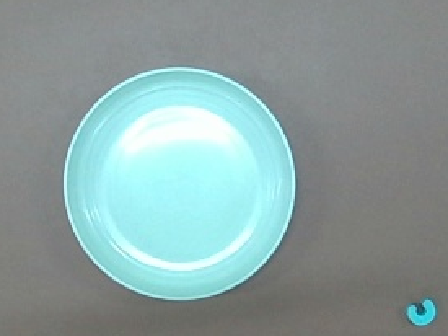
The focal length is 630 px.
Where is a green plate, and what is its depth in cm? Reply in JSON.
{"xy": [180, 163], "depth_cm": 55.1}
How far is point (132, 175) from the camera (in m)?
0.552
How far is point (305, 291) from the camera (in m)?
0.567
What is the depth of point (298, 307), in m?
0.569
